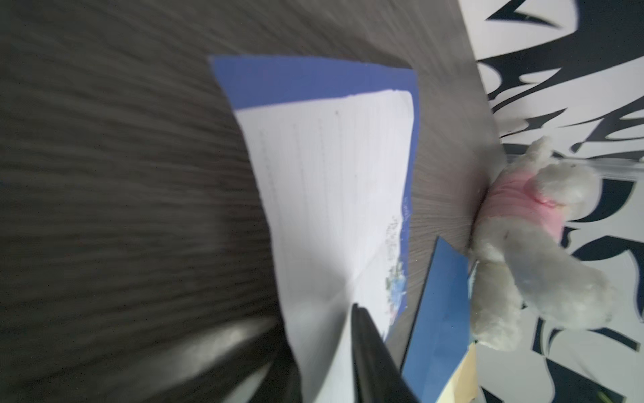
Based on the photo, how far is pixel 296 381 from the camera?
0.068m

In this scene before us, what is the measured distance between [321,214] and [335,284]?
0.031m

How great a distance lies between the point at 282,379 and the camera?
6.0 cm

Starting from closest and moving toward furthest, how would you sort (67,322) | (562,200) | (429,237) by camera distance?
(67,322) → (429,237) → (562,200)

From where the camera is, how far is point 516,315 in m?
0.291

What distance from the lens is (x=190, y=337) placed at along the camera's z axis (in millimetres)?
62

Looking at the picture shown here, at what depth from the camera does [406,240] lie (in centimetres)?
15.7

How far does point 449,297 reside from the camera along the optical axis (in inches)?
11.15

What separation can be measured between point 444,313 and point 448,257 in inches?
3.22

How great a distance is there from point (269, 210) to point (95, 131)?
0.040 m

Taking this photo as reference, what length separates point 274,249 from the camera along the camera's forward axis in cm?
7.3

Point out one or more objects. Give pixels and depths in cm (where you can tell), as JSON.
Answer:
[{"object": "letter paper", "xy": [330, 192]}, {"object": "table", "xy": [122, 174], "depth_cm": 4.6}]

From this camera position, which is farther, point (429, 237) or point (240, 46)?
point (429, 237)

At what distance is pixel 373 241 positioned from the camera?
11.6 centimetres

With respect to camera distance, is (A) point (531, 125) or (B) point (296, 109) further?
(A) point (531, 125)

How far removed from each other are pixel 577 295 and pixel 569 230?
0.565 meters

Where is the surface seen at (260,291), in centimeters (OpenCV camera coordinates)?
(-2.3, 3.1, 7.6)

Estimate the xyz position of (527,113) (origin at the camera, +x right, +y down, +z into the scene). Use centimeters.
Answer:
(32.8, -12.4, 36.9)
